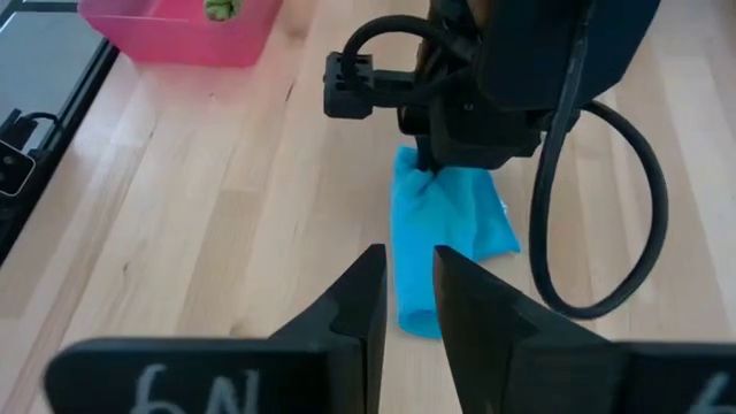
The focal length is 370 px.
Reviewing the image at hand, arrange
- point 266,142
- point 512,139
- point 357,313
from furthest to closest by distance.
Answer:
point 266,142, point 512,139, point 357,313

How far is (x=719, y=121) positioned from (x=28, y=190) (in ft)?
2.226

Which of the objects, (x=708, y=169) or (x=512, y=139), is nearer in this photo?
(x=512, y=139)

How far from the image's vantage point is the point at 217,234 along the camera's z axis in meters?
0.344

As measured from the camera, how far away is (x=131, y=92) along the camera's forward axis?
1.416ft

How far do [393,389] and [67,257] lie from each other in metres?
0.319

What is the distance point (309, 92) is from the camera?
410 mm

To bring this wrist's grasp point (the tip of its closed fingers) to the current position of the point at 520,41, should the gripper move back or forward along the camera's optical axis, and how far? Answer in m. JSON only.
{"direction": "forward", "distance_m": 0.041}

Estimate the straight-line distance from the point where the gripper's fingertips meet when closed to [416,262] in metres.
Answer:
0.200

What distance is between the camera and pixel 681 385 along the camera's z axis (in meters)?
0.036

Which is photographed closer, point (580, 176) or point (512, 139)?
point (512, 139)

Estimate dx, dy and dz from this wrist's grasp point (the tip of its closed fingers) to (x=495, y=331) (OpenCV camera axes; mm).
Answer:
(13, 4, -43)

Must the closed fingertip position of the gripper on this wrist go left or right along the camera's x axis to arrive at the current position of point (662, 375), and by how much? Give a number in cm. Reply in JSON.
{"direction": "right", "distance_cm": 1.8}

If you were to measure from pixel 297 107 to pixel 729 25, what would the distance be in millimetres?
477

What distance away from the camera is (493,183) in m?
0.344

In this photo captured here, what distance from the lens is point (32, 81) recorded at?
1.460ft

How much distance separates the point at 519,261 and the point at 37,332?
0.413m

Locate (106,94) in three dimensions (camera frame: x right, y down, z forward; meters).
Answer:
(-0.302, -0.131, 0.434)

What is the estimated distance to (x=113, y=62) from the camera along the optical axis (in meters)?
0.464

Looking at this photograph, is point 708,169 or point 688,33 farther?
point 688,33

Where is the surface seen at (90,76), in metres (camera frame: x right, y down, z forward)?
(-0.328, -0.156, 0.443)

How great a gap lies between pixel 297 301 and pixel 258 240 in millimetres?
68

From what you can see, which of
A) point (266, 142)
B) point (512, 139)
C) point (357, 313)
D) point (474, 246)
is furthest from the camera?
point (266, 142)

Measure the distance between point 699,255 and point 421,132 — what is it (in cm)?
25.2

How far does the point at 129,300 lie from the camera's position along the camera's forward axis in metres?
0.322

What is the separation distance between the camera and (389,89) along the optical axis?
10.02 inches

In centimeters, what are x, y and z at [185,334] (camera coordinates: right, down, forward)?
(-14.7, 10.5, 30.6)
